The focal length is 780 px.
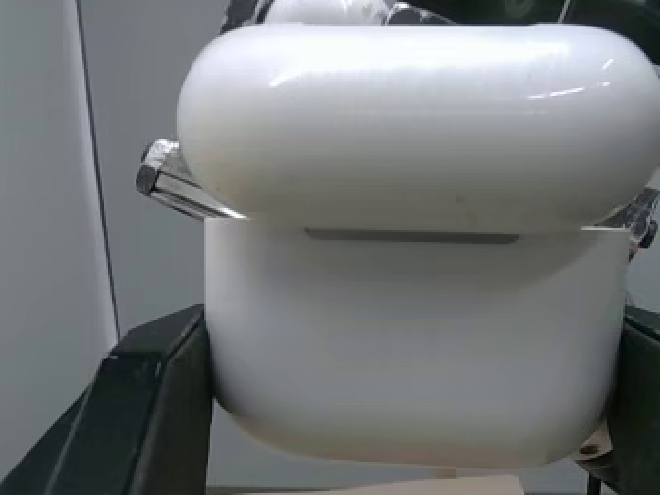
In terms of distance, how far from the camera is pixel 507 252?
8.6 centimetres

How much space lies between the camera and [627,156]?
0.07 meters

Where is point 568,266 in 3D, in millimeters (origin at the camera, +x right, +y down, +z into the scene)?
(26, 2, 84)

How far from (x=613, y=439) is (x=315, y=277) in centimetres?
4.1

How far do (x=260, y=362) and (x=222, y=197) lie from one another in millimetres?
21

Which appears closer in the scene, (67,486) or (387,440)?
(67,486)

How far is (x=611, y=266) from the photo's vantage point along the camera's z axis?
0.280 ft

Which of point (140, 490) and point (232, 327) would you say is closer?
point (140, 490)

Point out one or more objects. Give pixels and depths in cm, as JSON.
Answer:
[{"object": "white case", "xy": [417, 279], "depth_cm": 8.7}]

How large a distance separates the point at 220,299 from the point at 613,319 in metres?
0.04

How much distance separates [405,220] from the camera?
0.08 meters

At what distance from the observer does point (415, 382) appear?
88 mm

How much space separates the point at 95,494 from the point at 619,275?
0.06m

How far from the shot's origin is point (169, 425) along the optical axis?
0.07 m

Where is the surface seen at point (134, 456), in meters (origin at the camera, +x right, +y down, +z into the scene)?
(-0.016, 0.018, 0.064)

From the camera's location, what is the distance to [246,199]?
0.08m

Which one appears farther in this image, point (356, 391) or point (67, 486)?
point (356, 391)

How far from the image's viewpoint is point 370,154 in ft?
0.24
